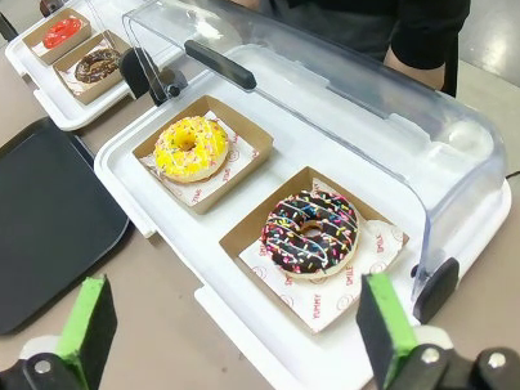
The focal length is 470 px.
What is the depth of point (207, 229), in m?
0.512
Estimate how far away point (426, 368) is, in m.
0.085
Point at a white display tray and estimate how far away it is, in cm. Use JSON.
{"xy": [322, 370], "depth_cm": 36.6}
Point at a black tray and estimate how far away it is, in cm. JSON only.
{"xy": [32, 219], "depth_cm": 66.8}
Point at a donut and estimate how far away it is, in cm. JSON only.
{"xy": [193, 148], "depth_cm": 56.2}
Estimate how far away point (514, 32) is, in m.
1.423
